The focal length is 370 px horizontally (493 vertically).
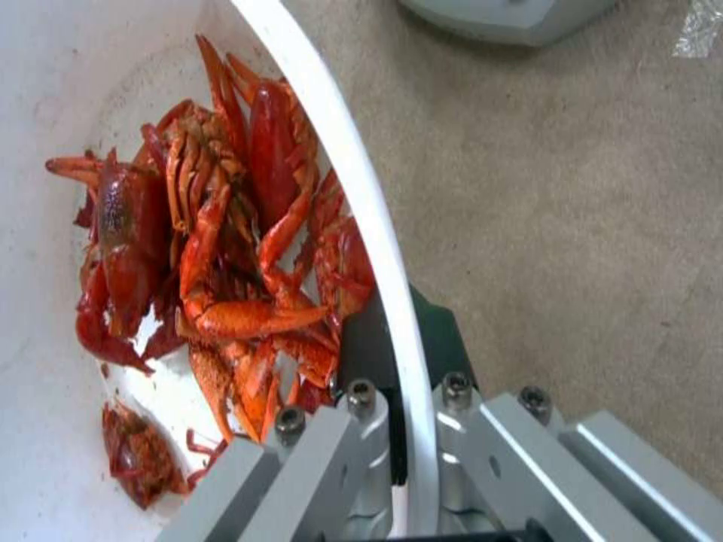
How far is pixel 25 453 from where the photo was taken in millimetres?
184

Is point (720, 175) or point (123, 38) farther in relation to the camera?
point (720, 175)

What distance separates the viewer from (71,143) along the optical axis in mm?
171

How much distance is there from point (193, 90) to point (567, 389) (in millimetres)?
691

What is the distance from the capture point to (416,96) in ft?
2.494

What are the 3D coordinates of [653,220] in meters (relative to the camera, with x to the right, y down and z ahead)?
(0.478, -0.061, 0.595)

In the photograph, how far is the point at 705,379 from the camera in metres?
0.571

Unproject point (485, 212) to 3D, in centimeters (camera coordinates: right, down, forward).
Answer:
(24.0, -8.4, 70.8)

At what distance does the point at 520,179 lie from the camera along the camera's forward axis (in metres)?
0.679

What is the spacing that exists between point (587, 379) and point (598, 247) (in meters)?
0.172

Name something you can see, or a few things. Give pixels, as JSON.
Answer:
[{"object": "shrimp", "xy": [227, 248]}]

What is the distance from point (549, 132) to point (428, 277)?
29.6 centimetres

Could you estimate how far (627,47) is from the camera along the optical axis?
1.949 feet

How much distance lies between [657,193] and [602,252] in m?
0.105

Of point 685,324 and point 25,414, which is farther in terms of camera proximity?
point 685,324

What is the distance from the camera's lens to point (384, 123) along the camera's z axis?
79.2 cm

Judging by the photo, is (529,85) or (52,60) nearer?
(52,60)

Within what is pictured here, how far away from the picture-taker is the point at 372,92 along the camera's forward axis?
80.1 centimetres
